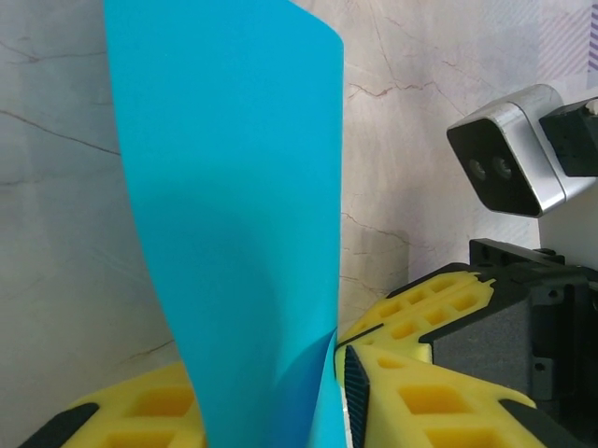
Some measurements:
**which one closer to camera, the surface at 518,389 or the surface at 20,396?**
In the comparison between the surface at 518,389 and the surface at 20,396, the closer to the camera is the surface at 20,396.

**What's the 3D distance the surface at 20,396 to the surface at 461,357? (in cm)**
The straight-line distance between the surface at 20,396 and the surface at 461,357 is 11.7cm.

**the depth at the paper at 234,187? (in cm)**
The paper at 234,187 lies at roughly 8.2cm from the camera.

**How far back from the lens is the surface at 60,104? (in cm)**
The distance between the lens and the surface at 60,104 is 7.7cm.

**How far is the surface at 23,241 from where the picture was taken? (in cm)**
In camera coordinates, the surface at 23,241 has a depth of 7.4cm.

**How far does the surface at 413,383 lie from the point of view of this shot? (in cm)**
The surface at 413,383 sits 7.0cm from the camera.

